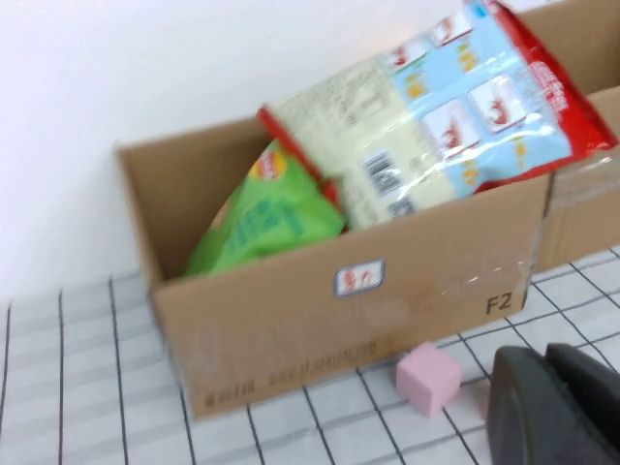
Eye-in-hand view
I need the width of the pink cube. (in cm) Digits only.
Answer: 4.9
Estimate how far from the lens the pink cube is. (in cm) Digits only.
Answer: 44.3
